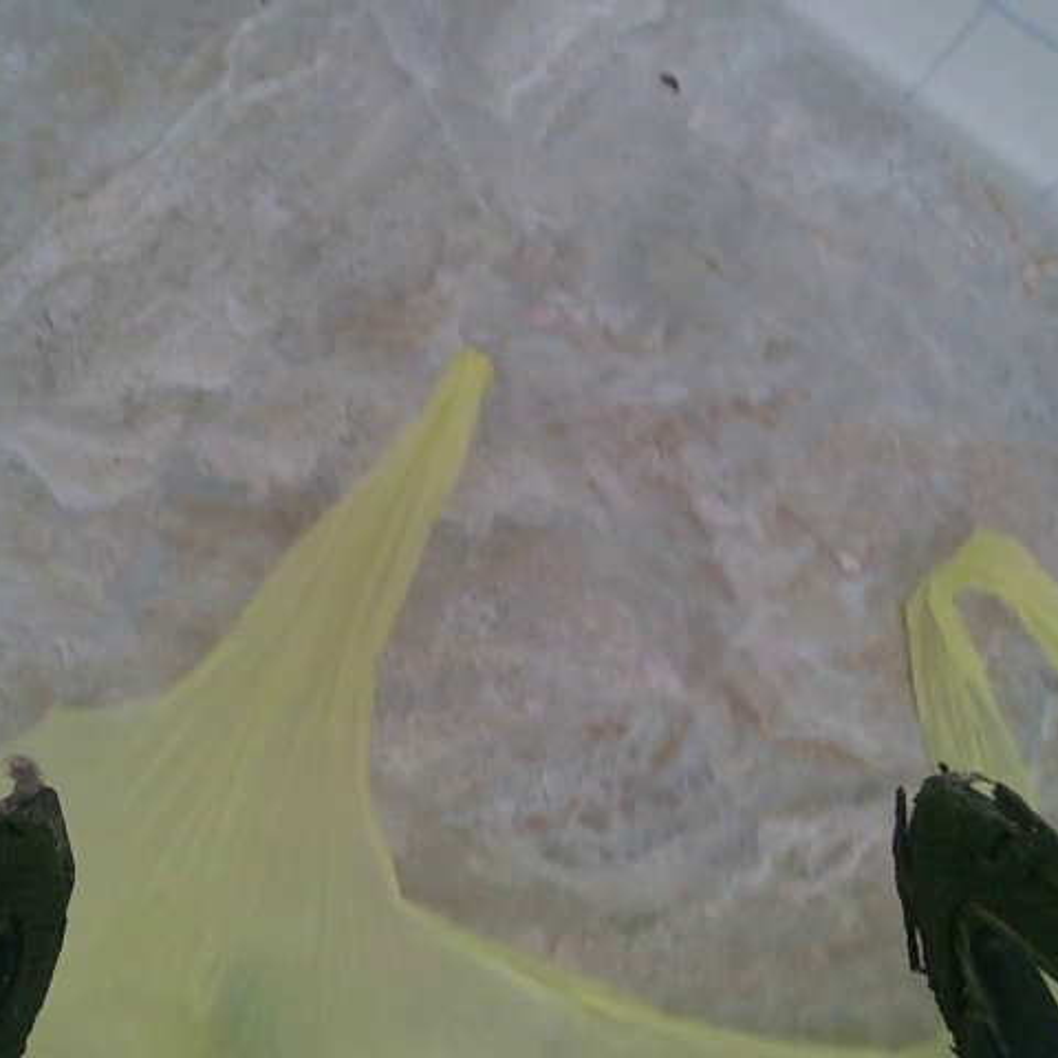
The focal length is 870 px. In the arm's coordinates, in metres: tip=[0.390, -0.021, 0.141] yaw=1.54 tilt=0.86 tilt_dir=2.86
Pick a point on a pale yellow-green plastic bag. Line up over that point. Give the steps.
Pale yellow-green plastic bag: pixel (243, 926)
Where the gripper would land: (337, 841)
Error right in the image ≈ -0.021 m
Error up in the image ≈ -0.020 m
Image right, in the arm's axes = (cos(yaw), sin(yaw)) = (cos(1.54), sin(1.54)) = (0.031, 1.000)
Image up, in the arm's axes = (-sin(yaw), cos(yaw)) = (-1.000, 0.031)
Move = error right * image right + error up * image up = -0.021 * (0.031, 1.000) + (-0.020) * (-1.000, 0.031) = (0.019, -0.022) m
Goal = tip + move = (0.390, -0.021) + (0.019, -0.022) = (0.409, -0.043) m
Length of the move = sqrt(0.019^2 + (-0.022)^2) = 0.029 m
Lined up to begin with (within 0.02 m)? 0.029 >= 0.02, so no
